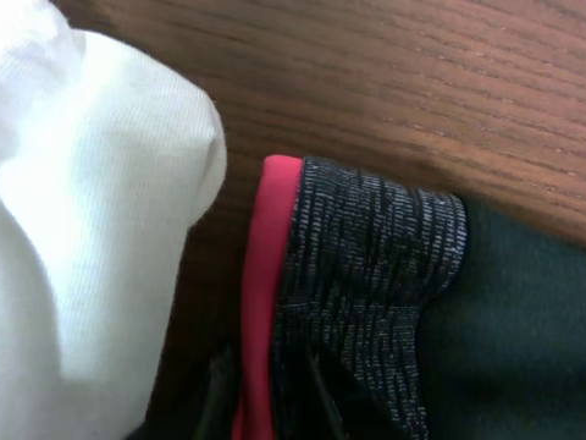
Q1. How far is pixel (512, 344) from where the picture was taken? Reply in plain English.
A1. That's 114 millimeters.

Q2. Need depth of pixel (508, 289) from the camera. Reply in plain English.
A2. It's roughly 116 millimeters from the lens.

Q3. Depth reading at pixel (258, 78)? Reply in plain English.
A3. Somewhere near 113 millimeters.

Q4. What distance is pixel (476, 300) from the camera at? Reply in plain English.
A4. Its depth is about 114 millimeters.

